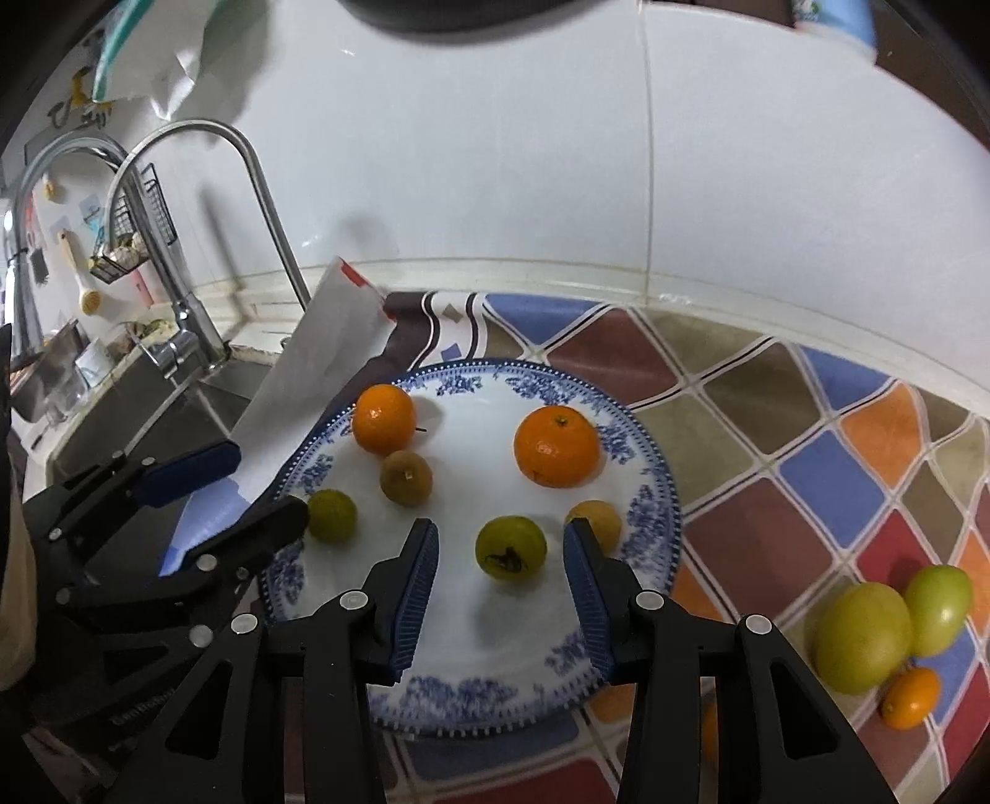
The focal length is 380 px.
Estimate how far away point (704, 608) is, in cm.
13.7
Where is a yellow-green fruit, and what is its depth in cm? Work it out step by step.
Position in the image: (510, 548)
Edge pixels: (475, 547), (546, 547)
Size in the image = 546 - 475 = 71 px
Physical size ≈ 2.9 cm
Distance from the camera = focal length × physical size / size in the image = 380 × 2.9 / 71 = 15.5 cm
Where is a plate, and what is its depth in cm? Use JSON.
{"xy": [500, 660], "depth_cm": 13.2}
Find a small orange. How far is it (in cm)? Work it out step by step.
Position in the image: (555, 444)
Edge pixels: (513, 446), (599, 446)
Size in the image = 599 - 513 = 86 px
Physical size ≈ 4.1 cm
Distance from the camera = focal length × physical size / size in the image = 380 × 4.1 / 86 = 18.1 cm
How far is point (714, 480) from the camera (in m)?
0.181
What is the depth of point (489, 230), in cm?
25.1
